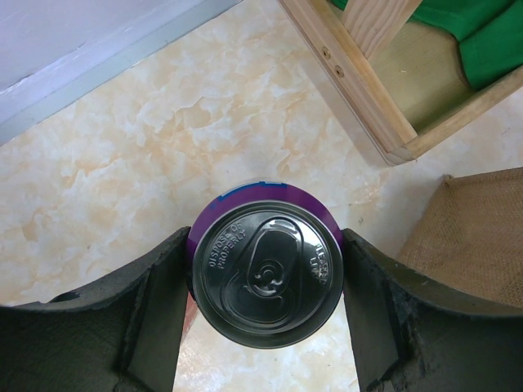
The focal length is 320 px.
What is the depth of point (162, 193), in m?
0.323
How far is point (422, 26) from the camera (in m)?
0.336
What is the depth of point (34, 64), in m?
0.313
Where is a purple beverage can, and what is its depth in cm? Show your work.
Location: (264, 242)
Opposite edges: (262, 181), (267, 347)
Apparent size = sqrt((267 - 262)**2 + (347 - 181)**2) = 166 px
Physical size ~ 6.2 cm
Depth = focal length * physical size / apparent size = 320 * 6.2 / 166 = 12.0 cm
